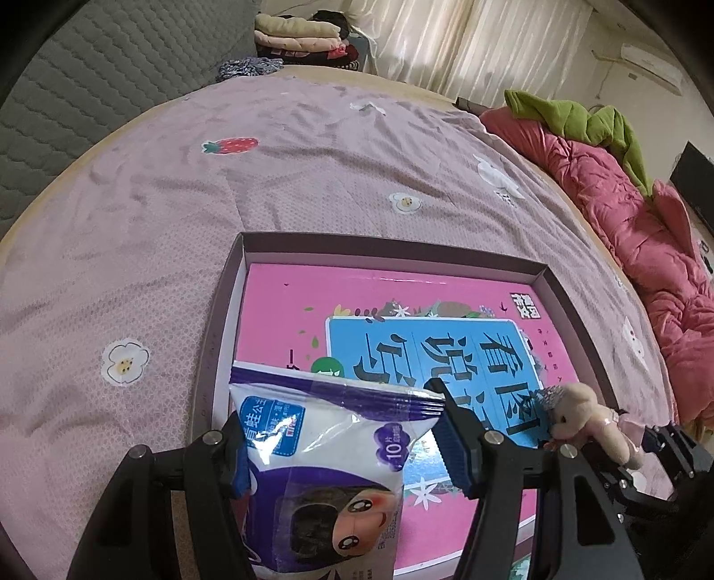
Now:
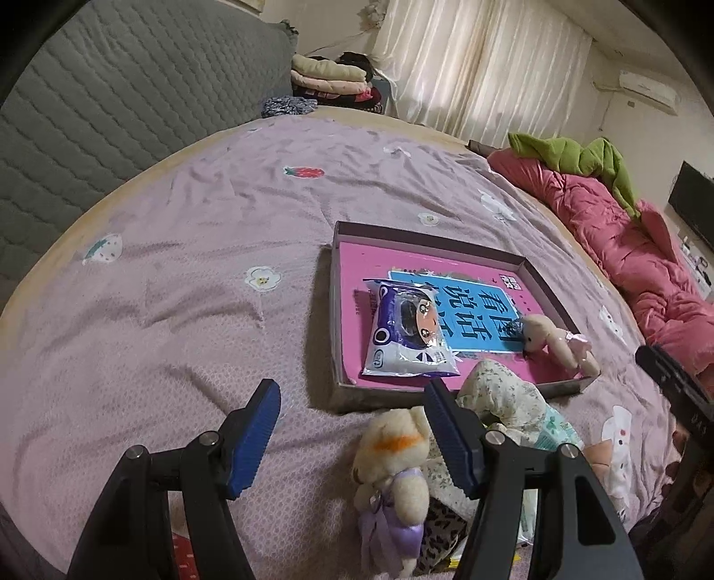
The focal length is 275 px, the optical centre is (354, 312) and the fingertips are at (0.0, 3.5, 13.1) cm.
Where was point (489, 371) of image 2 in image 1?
out of view
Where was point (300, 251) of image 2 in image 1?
[187, 294]
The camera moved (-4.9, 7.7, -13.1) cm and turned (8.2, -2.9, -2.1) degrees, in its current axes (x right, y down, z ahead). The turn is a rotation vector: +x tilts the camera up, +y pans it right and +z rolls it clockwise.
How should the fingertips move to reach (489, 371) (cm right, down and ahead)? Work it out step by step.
Same point in image 1: out of view, so can't triangulate
Depth by eye: about 15.2 cm
Right of the camera: about 8.4 cm
Down from the camera: about 3.7 cm
Offset = (right, down, depth) - fingertips = (8.4, 3.7, 15.2) - (0.0, 3.5, 13.1) = (8.4, 0.2, 2.1) cm
Would the fingertips close on that exact spot? no
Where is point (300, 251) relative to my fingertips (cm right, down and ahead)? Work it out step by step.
Same point in image 1: (187, 294)
Lens distortion: too large to triangulate
Depth by eye: about 30.2 cm
Right of the camera: about -6.0 cm
Down from the camera: about -6.9 cm
Offset = (right, down, depth) - fingertips = (-6.0, -6.9, 30.2) - (0.0, 3.5, 13.1) = (-6.0, -10.4, 17.1) cm
Would the fingertips close on that exact spot? no
